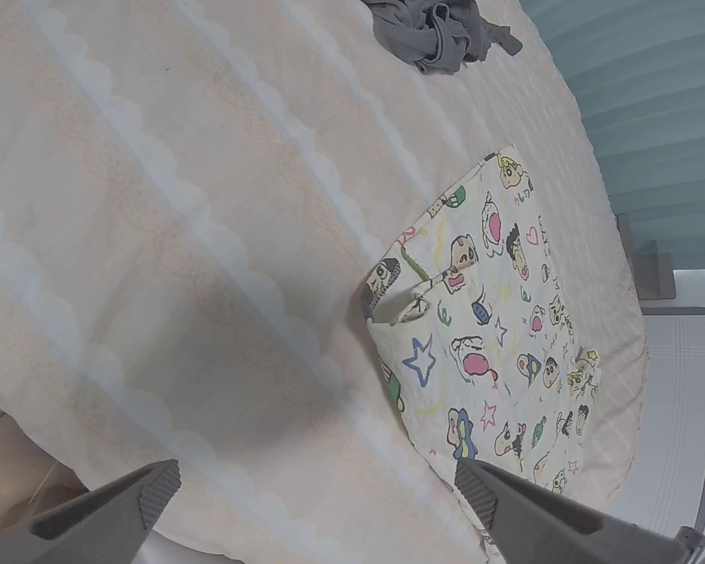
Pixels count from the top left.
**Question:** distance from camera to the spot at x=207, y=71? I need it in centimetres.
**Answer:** 13.5 cm from the camera.

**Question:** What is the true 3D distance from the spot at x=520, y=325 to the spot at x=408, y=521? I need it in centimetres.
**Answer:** About 22.6 cm apart.

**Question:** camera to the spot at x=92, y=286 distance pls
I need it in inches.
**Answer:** Estimated at 3.7 in.

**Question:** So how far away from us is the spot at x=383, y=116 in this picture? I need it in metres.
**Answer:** It's about 0.212 m away.

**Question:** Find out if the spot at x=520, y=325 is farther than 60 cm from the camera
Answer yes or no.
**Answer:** No.

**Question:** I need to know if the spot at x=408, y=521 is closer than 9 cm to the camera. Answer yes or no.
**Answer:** No.

